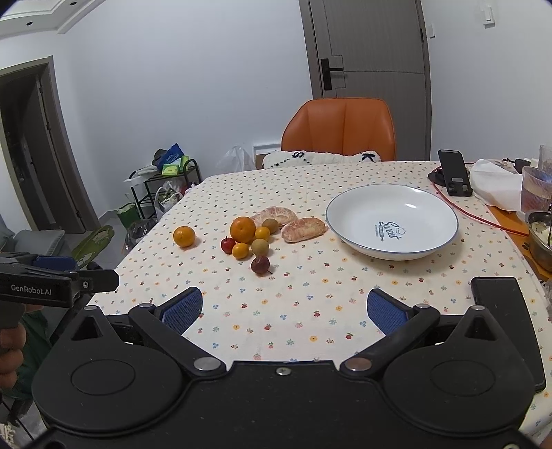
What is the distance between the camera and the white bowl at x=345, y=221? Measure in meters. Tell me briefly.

Estimated at 0.406 m.

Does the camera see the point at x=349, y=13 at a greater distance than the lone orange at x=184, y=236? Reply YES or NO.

YES

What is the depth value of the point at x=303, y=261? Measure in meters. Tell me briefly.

The point at x=303, y=261 sits about 0.359 m away.

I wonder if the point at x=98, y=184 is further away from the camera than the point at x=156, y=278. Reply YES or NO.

YES

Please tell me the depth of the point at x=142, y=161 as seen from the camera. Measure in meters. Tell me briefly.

It's about 2.076 m away.

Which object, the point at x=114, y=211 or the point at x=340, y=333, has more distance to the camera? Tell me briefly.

The point at x=114, y=211 is deeper.

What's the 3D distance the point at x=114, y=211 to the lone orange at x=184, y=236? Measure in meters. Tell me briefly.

Roughly 2.653 m in a straight line.

